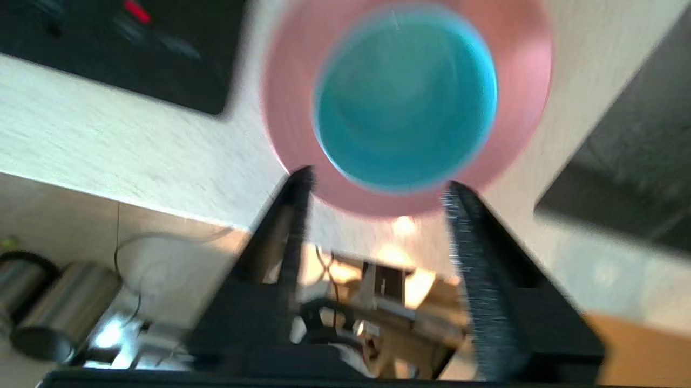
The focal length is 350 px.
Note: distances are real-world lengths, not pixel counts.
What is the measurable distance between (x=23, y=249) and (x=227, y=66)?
4.858 ft

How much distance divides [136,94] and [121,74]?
0.016m

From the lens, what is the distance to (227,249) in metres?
1.361

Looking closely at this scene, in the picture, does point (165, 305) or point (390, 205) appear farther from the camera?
point (165, 305)

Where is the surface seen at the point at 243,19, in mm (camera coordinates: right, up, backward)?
(-70, 125, -240)

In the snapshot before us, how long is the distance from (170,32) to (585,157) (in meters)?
0.364

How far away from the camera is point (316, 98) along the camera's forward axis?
0.248m

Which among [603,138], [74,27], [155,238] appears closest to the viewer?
[74,27]

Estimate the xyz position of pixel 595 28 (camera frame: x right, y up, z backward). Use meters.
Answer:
(0.188, 0.128, -0.257)

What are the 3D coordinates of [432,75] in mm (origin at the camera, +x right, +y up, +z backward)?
(66, 93, -262)

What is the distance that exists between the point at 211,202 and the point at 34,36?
0.541 ft

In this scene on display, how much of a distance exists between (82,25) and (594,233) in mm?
493

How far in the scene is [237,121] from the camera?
27.6 cm

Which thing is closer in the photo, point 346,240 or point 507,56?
point 507,56

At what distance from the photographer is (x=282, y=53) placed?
0.239 metres

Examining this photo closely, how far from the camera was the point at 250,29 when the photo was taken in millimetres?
245

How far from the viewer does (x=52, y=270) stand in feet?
4.246

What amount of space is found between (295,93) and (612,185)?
323mm

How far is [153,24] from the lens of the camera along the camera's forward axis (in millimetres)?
237

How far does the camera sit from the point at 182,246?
1.329m

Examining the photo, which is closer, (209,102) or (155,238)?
(209,102)

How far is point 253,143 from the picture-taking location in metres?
0.286

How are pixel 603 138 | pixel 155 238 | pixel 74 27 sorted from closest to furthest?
1. pixel 74 27
2. pixel 603 138
3. pixel 155 238
